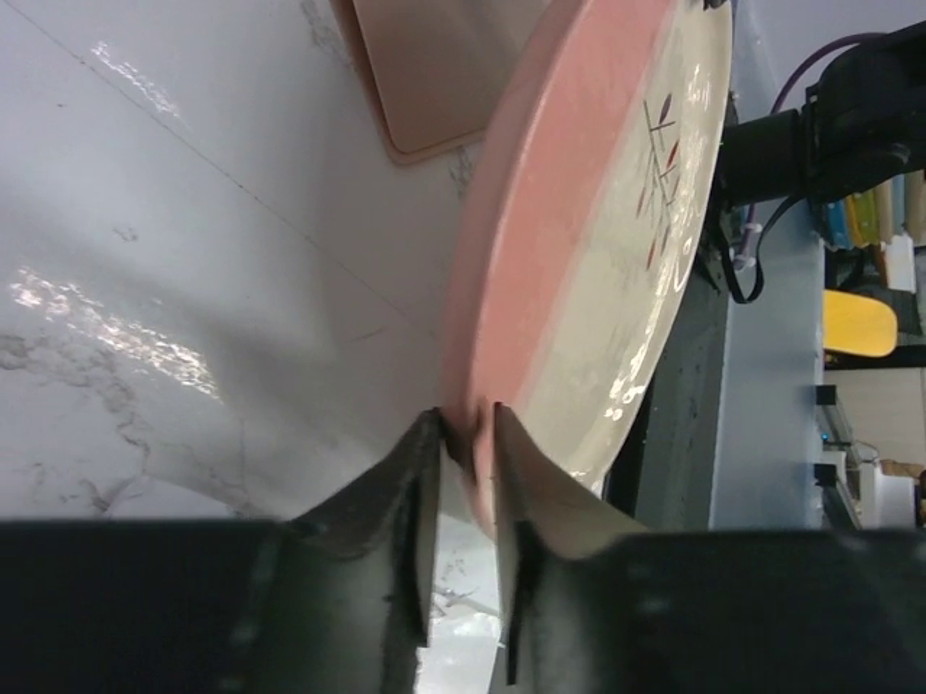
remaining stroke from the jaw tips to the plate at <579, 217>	0.057 metres.
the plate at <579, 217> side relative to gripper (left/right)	Right.
